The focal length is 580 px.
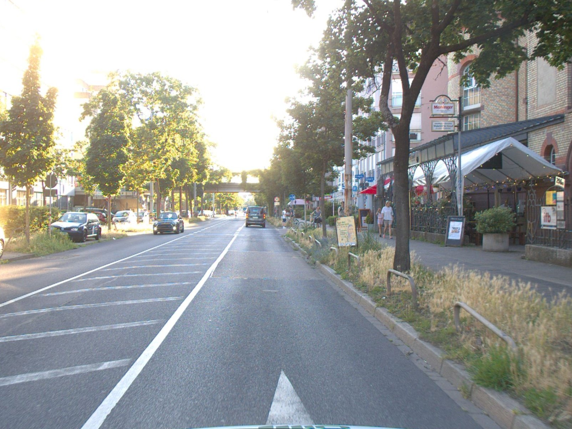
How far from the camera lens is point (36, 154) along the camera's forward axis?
22090mm

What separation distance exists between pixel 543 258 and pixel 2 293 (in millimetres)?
11786

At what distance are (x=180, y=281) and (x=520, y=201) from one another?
1899cm

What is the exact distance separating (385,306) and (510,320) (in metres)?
2.33

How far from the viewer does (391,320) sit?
315 inches

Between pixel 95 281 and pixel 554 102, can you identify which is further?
pixel 554 102

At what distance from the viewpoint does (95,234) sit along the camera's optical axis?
30371 millimetres

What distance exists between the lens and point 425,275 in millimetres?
11359

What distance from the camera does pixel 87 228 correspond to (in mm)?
29054

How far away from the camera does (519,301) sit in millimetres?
6788

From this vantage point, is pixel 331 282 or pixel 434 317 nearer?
pixel 434 317

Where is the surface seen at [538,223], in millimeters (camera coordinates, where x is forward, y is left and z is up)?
(14366, -6210, -223)

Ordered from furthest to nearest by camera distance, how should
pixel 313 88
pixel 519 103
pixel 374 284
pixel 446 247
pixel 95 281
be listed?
pixel 519 103, pixel 313 88, pixel 446 247, pixel 95 281, pixel 374 284

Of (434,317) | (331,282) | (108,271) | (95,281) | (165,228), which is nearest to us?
(434,317)

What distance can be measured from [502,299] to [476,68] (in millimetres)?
6502

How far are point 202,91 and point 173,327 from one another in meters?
46.5

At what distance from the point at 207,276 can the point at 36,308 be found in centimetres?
508

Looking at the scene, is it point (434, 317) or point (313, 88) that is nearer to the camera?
point (434, 317)

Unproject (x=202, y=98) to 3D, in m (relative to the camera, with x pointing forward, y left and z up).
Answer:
(52.33, 7.65, 10.05)

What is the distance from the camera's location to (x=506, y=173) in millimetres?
24158

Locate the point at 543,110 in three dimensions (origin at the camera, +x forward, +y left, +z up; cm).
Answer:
(2185, -967, 373)

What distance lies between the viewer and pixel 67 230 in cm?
2795

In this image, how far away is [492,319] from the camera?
22.3 feet
